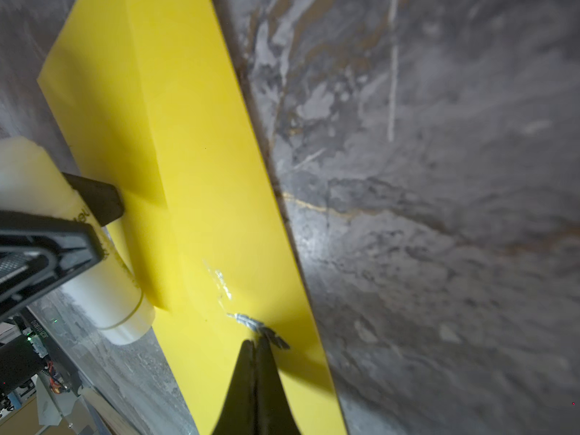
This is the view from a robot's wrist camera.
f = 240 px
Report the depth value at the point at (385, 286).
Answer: It's 6.6 cm away.
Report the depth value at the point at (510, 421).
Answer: It's 6.6 cm away.
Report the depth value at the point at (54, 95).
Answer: It's 9.9 cm away.
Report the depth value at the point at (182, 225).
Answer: It's 8.9 cm away.
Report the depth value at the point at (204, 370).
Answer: It's 12.3 cm away.
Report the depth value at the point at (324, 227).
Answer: It's 6.7 cm away.
